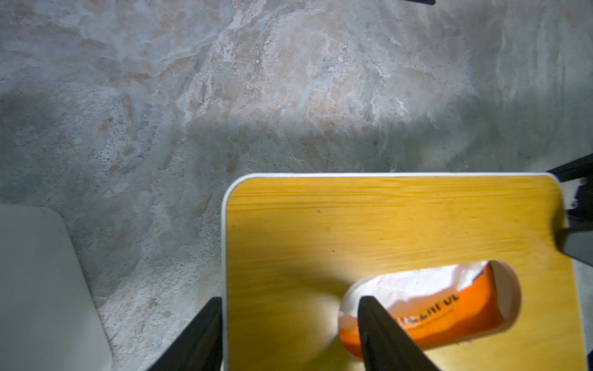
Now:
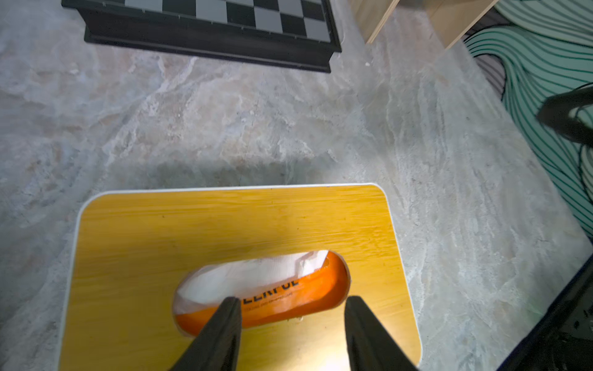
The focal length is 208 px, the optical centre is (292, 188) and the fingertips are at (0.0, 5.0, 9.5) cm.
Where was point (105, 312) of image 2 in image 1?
[264, 331]
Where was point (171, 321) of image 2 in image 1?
[338, 342]
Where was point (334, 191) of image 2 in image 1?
[505, 183]
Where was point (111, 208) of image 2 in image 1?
[258, 197]
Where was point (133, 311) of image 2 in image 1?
[295, 330]
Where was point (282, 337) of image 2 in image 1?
[451, 364]
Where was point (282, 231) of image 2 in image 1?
[450, 235]
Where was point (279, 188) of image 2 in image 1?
[444, 176]
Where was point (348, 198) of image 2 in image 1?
[521, 193]
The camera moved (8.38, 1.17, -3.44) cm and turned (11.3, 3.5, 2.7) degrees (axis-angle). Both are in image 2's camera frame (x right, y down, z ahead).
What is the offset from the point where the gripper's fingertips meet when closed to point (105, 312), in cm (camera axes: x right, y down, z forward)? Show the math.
In image 1: (264, 331)
Lens distortion: small
With the camera's turn undone = (264, 331) rotated by (-11.3, -3.5, -2.7) degrees = (254, 406)
Shift in x = 254 - 105 = 149 px
Pixels from centre = 254 - 292 = -38 px
Depth = (focal length * move right - pixels from centre * move ahead) / shift = (208 * 8.38 - (-38) * (-3.44)) / 149 = (1743.04 - 130.72) / 149 = 1612.32 / 149 = 10.8 cm
Right of the camera: about -9.7 cm
Down from the camera: about 6.0 cm
Offset = (right, down, depth) - fingertips = (-9.7, 6.0, 10.8) - (0.0, 5.0, 9.5) = (-9.7, 1.0, 1.3) cm
Would the fingertips close on that exact spot? no
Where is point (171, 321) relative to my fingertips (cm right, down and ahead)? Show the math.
In image 1: (338, 342)
Lens distortion: small
With the camera's turn undone = (338, 342) rotated by (-11.3, -3.5, -2.7) degrees = (342, 412)
Shift in x = 342 - 171 = 171 px
Pixels from centre = 342 - 292 = 50 px
Depth = (focal length * move right - pixels from centre * move ahead) / shift = (208 * 8.38 - 50 * (-3.44)) / 171 = (1743.04 - (-172)) / 171 = 1915.04 / 171 = 11.2 cm
Right of the camera: about -6.5 cm
Down from the camera: about 6.6 cm
Offset = (right, down, depth) - fingertips = (-6.5, 6.6, 11.2) - (0.0, 5.0, 9.5) = (-6.5, 1.6, 1.7) cm
Would the fingertips close on that exact spot? no
